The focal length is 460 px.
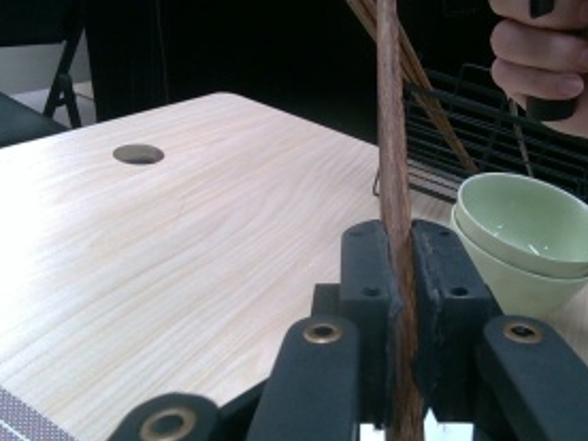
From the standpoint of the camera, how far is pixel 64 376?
0.890ft

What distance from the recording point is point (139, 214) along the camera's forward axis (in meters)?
0.416

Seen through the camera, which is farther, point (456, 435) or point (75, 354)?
point (75, 354)

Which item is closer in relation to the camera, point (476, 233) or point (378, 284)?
point (378, 284)

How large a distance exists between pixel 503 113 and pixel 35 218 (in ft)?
1.333

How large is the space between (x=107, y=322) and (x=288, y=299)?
0.397 ft

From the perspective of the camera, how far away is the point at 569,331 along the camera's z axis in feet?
1.168

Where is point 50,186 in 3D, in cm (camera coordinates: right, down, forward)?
(-21.1, -3.0, 43.2)

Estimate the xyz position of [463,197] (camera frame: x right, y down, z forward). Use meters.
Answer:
(0.138, -0.019, 0.363)

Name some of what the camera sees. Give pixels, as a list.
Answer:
- stick (390, 135)

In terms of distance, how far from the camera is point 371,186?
0.528 m

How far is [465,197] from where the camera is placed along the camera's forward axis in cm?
36.7

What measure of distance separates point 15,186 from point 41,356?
0.660 ft

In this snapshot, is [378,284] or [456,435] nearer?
[378,284]

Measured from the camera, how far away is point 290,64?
4.367 feet

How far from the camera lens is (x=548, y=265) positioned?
299 millimetres

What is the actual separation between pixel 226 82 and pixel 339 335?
1509mm

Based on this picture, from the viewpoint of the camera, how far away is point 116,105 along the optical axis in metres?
1.574
